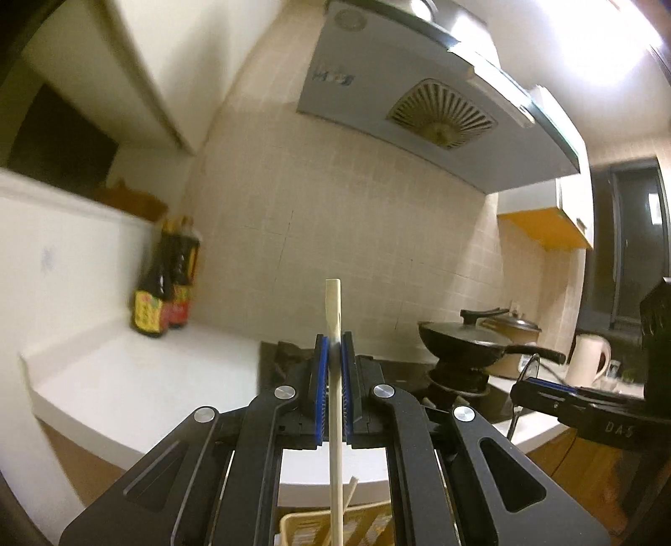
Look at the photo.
Pixel (407, 230) sits 88.7 cm from the camera.
The distance between the lens and pixel (415, 110) is 64.6 cm.
In this image, the depth of pixel (459, 164) is roughly 85.6 cm.
The depth of pixel (149, 368) is 34.3 cm.
